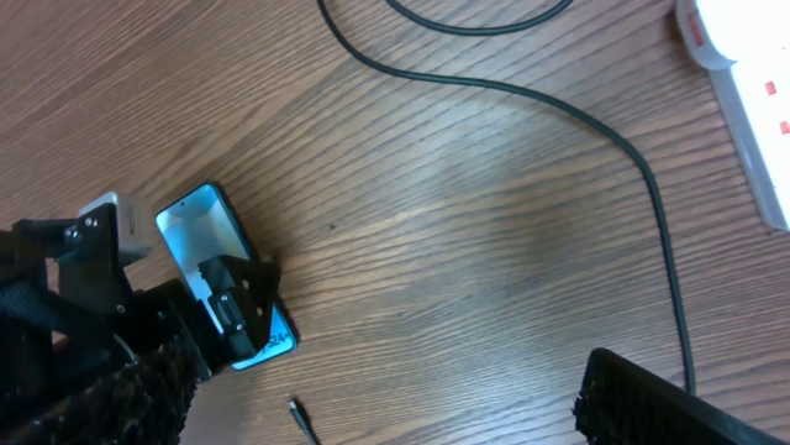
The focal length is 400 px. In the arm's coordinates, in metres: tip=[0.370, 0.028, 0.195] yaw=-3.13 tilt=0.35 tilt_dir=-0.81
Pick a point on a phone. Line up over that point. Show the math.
Phone: at (199, 224)
Where the gripper would land: (460, 220)
Offset right in the picture ≈ -0.219 m
Offset up in the picture ≈ -0.012 m
Picture right, in the arm's axes = (cos(yaw), sin(yaw)) = (cos(-3.13), sin(-3.13)) = (-1.000, -0.012)
Picture up, in the arm's axes = (-sin(yaw), cos(yaw)) = (0.012, -1.000)
Move = offset right × picture right + offset up × picture up = -0.219 × (-1.000, -0.012) + (-0.012) × (0.012, -1.000) = (0.219, 0.015) m
Target = tip + move = (0.370, 0.028) + (0.219, 0.015) = (0.589, 0.043) m
Distance to move = √(0.219² + 0.015²) = 0.220 m
Lined up already (within 0.02 m)? 0.220 ≥ 0.02, so no
